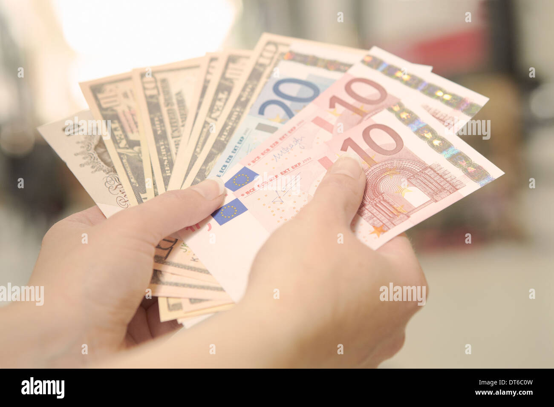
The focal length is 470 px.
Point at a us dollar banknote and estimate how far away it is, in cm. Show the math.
Position in the image: (244, 101)
Edges: (184, 185), (287, 38)
Span in the image = sqrt((287 - 184)^2 + (185 - 38)^2) = 179 px
Actual span ≈ 8.7 cm
Depth = focal length * actual span / span in the image = 470 * 8.7 / 179 = 22.8 cm
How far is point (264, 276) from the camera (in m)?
0.153
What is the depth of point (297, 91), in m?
0.228
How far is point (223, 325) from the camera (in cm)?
14.6
